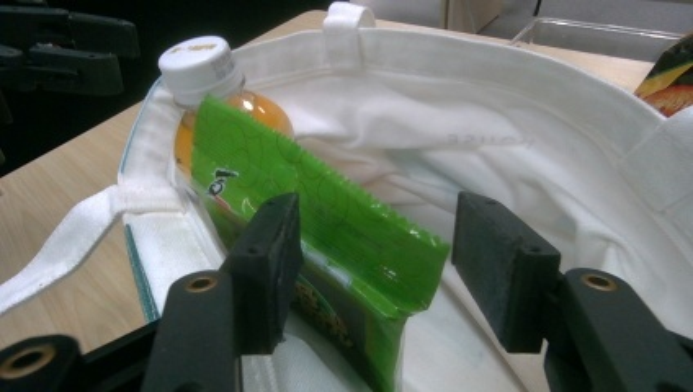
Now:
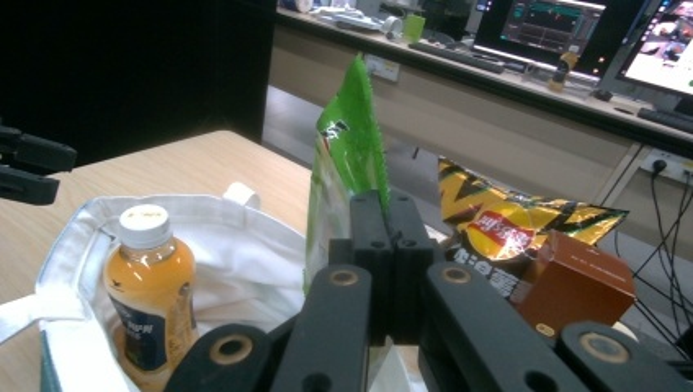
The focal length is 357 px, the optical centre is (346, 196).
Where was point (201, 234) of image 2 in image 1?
[307, 97]
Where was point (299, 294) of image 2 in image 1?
[460, 154]
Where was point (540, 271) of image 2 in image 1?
out of view
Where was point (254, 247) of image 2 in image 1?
[381, 99]
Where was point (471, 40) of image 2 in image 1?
out of view
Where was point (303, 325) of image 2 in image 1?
on the gripper
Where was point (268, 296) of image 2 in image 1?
[409, 168]
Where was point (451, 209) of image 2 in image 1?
out of view
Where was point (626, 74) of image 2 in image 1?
out of view
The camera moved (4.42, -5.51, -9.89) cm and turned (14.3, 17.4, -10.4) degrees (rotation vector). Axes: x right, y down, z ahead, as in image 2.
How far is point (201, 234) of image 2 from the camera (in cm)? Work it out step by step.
Match in image 1: (307, 97)
Lens distortion: small
Corrected for the turn = (307, 97) rotated by (-14.3, -17.4, 10.4) degrees = (206, 169)
Disparity in y = 169 - 234 = -65 px
Pixels from centre = 169 - 196 = -27 px
Depth = (focal length * move down - pixels from centre * move ahead) / disparity = (357 * (-5.51) - (-27) * (-9.89)) / (-65) = (-1967.07 - 267.03) / (-65) = -2234.1 / (-65) = 34.4 cm
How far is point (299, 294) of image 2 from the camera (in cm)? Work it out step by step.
Match in image 1: (460, 154)
Lens distortion: small
Corrected for the turn = (460, 154) rotated by (-14.3, -17.4, 10.4) degrees = (346, 254)
Disparity in x = 346 - 299 = 47 px
Pixels from centre = 346 - 346 = 0 px
Depth = (focal length * move right - pixels from centre * move ahead) / disparity = (357 * 4.42 - 0 * (-9.89)) / 47 = (1577.94 - 0) / 47 = 1577.94 / 47 = 33.6 cm
